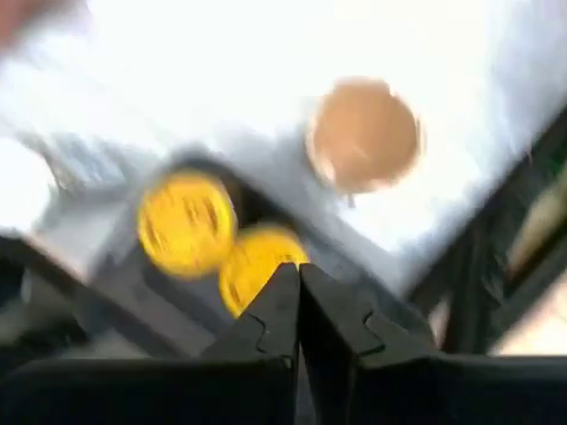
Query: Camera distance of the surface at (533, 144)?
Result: 29.6 centimeters
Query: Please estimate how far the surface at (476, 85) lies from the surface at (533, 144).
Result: 6.3 centimeters
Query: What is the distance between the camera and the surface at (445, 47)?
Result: 28.6 centimeters
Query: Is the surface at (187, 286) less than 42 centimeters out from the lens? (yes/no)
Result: yes
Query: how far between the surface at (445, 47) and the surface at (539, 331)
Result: 23.1 centimeters
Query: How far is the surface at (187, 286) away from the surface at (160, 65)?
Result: 17.4 centimeters
